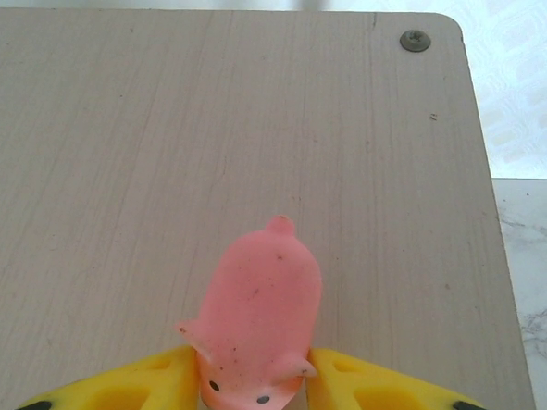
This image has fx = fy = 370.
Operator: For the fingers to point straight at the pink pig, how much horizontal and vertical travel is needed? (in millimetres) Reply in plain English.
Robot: Needs 1 mm to the right and 17 mm up to point at the pink pig.
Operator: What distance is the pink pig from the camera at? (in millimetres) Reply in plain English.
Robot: About 76 mm from the camera.
